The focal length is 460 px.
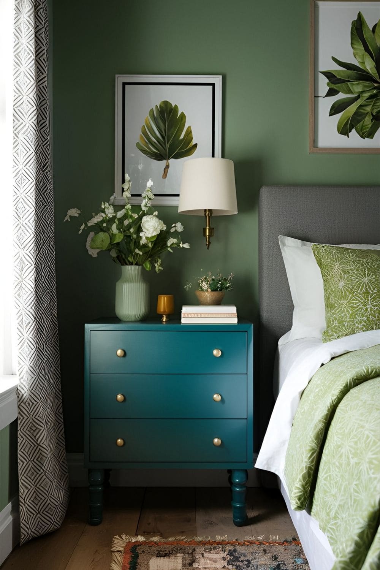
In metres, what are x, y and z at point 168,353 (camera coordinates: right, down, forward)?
(-0.09, 0.28, 1.89)

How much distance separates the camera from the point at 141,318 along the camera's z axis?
2.05 metres

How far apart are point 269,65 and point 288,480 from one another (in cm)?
201

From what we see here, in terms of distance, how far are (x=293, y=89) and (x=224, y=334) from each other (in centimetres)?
136

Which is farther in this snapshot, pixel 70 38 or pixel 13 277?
pixel 70 38

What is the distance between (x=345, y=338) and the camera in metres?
1.54

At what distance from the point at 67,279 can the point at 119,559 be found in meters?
1.29

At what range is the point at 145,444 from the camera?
1.89 m

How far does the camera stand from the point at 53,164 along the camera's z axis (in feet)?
7.68

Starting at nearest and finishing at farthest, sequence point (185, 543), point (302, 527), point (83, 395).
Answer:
point (302, 527), point (185, 543), point (83, 395)

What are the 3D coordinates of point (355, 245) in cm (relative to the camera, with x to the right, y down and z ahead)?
(77, -18, 212)

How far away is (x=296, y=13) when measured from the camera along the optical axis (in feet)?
7.77

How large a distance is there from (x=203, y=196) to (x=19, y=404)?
1149 mm

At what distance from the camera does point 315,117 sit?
238 centimetres

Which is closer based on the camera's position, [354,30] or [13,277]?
[13,277]

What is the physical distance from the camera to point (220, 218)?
2.36 metres

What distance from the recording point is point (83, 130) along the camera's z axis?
92.5 inches

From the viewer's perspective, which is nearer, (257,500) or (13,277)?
(13,277)

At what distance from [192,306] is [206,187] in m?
0.54

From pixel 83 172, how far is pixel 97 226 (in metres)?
0.42

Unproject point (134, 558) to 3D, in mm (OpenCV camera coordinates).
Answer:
(-197, 971, 1622)

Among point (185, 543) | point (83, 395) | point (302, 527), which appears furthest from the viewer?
point (83, 395)

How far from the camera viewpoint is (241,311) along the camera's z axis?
2.38 meters
